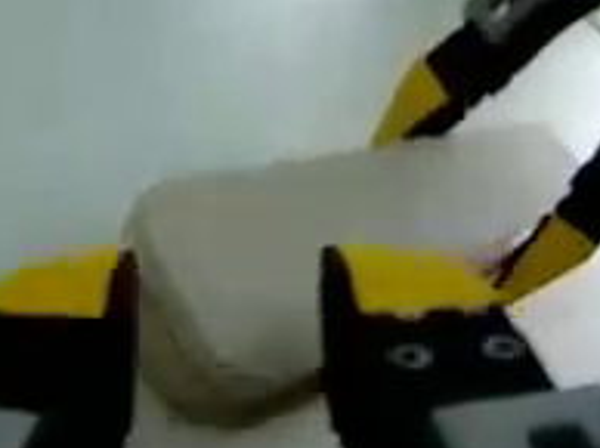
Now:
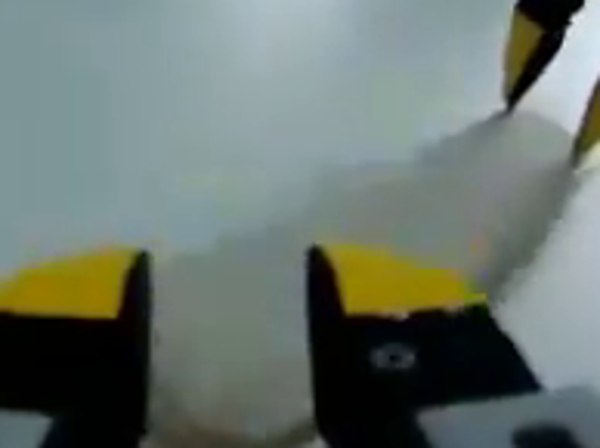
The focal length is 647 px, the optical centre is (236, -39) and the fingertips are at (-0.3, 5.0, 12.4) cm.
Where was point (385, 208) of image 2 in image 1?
[391, 193]
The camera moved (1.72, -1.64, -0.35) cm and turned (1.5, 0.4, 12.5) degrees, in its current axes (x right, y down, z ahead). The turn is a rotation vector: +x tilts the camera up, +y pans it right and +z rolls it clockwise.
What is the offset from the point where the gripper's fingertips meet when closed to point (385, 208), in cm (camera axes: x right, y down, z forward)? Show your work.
In image 1: (391, 193)
Lens distortion: significant, but it mostly cancels in the depth
Without the rotation = (391, 193) rotated by (-1.5, -0.4, -12.5) degrees = (436, 173)
Disparity in x = 436 - 385 = 51 px
Pixels from centre = 436 - 236 = 200 px
Depth = (focal length × move right - pixels from centre × move ahead) / disparity = (647 × 1.72 - 200 × (-0.35)) / 51 = (1112.84 - (-70)) / 51 = 1182.84 / 51 = 23.2 cm
Right of the camera ≈ 5.7 cm
Down from the camera ≈ 9.5 cm
From the fingertips = (right, down, depth) - fingertips = (5.7, 9.5, 23.2) - (-0.3, 5.0, 12.4) = (6.0, 4.5, 10.8) cm
Between the fingers? no
